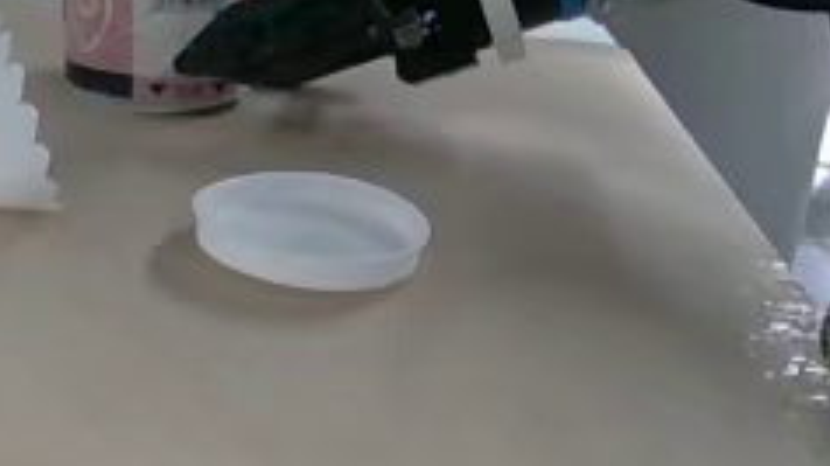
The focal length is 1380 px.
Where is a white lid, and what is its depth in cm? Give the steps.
Location: (299, 229)
Edges: (197, 231), (429, 231)
Size in pixels = 429 - 197 = 232 px
Real size ~ 6.7 cm
Depth = focal length * real size / size in pixels = 1380 * 6.7 / 232 = 39.9 cm
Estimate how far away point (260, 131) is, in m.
0.482
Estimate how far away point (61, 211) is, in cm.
40.2
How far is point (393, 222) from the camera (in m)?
0.403
